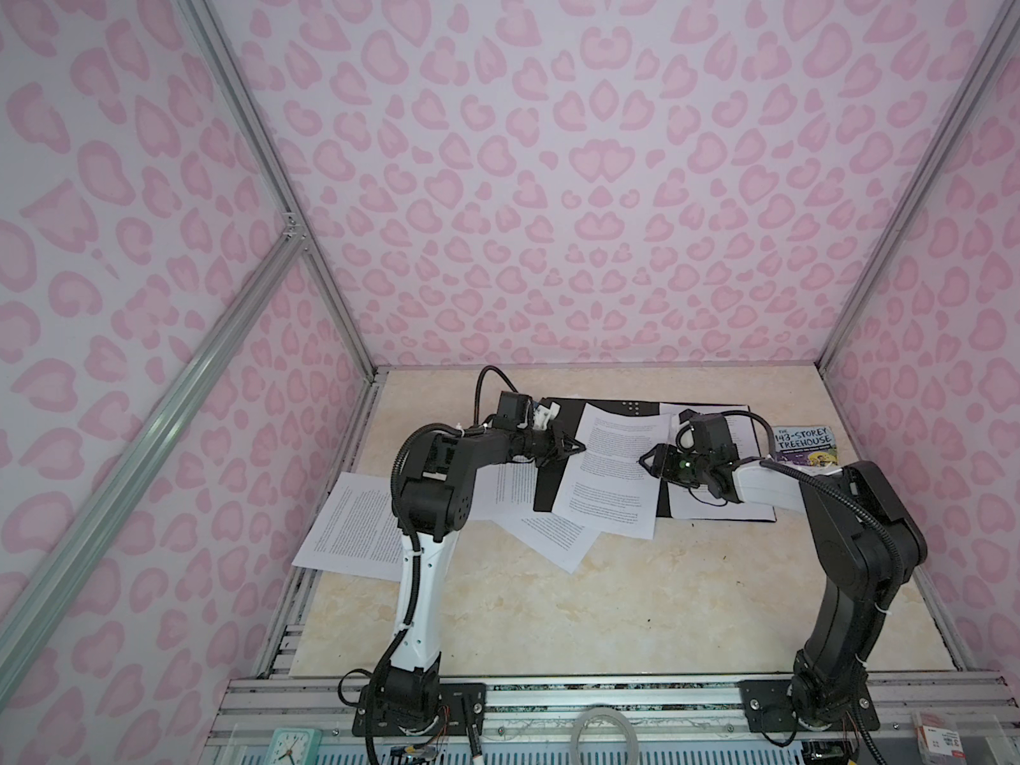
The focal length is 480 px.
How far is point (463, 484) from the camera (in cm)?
63.5
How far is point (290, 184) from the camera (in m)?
0.895
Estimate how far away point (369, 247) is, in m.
1.006
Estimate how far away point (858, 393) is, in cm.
115.0
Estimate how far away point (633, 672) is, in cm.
78.2
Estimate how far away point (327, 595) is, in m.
0.871
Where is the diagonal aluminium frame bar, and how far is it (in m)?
(291, 241), 0.909 m
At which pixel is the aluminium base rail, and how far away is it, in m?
(709, 715), 0.748 m
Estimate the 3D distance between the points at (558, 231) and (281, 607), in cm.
91.5
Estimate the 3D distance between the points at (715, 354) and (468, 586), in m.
0.826
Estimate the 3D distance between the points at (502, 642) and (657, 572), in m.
0.304
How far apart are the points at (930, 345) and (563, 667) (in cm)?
90.3
